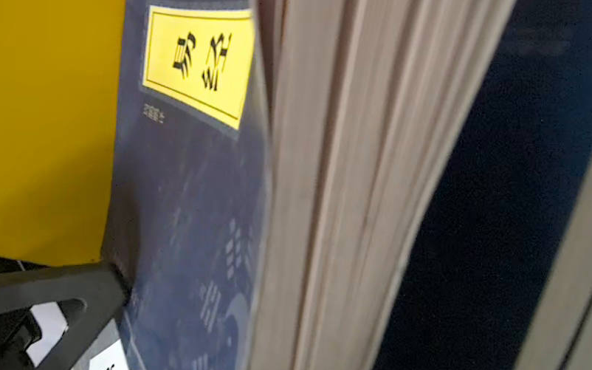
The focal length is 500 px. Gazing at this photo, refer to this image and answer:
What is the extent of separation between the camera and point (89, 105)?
0.21 m

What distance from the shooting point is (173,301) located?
0.15m

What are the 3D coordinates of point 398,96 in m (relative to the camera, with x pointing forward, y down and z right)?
(0.060, -0.010, 0.012)

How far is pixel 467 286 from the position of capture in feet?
0.29

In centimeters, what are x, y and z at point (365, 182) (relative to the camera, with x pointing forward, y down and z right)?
(6.1, 0.0, 0.8)

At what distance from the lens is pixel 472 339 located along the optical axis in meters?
0.09

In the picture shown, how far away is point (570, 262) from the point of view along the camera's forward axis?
0.08m

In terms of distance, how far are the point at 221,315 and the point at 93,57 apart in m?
0.13

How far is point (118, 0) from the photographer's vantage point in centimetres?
20.3

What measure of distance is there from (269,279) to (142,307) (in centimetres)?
12.7

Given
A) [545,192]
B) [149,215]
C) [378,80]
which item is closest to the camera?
[378,80]

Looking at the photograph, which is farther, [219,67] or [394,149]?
[219,67]

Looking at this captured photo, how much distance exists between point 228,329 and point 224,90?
0.06 meters

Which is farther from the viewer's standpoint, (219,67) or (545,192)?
(219,67)

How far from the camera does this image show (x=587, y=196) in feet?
0.26

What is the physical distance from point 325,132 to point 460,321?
0.156 feet

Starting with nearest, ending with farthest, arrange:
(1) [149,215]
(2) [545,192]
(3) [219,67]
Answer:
(2) [545,192], (3) [219,67], (1) [149,215]

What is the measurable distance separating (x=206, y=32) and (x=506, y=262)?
0.11 m

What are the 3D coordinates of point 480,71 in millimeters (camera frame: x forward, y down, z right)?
(63, -13, 22)

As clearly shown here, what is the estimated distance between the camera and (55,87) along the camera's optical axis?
0.20 meters

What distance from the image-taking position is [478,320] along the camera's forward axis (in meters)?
0.09

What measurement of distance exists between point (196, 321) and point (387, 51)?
0.334ft
